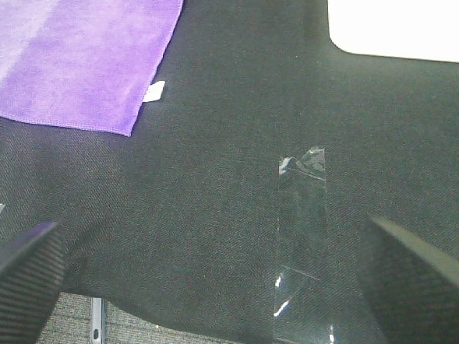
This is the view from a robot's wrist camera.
Q: Robot, how far forward along the gripper's pointing direction is the towel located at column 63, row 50 from your fingertips?
A: 398 millimetres
Q: Lining up with the towel — what's the left/right and up/down move for the gripper?
A: Left: 172 millimetres, then up: 12 millimetres
